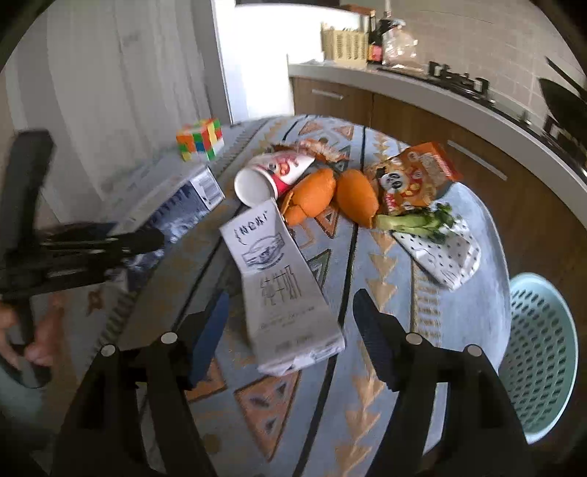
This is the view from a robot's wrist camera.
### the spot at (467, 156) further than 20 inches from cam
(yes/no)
no

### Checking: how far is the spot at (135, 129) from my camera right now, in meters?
0.749

